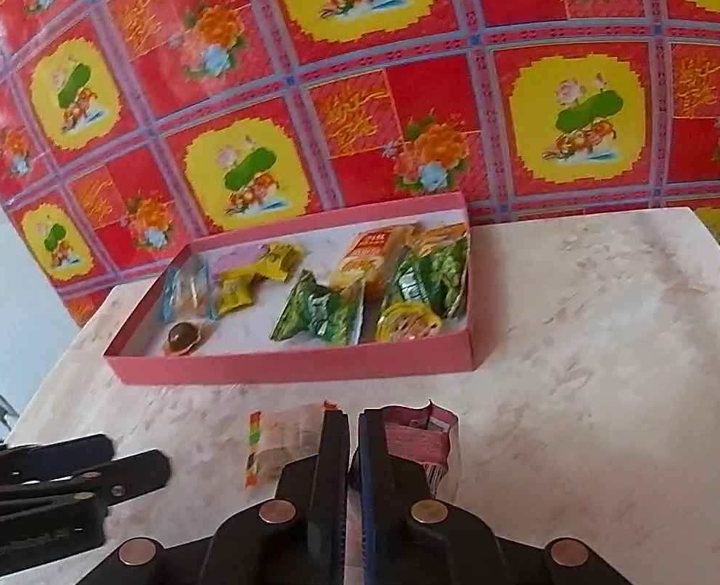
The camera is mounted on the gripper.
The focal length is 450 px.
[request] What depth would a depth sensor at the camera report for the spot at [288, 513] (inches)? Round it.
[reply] 3 inches
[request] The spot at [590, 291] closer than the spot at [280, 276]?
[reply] yes
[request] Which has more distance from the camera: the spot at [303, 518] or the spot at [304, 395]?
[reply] the spot at [304, 395]
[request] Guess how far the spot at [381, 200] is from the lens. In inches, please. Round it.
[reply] 15 inches
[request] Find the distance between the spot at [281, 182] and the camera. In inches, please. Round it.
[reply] 15 inches
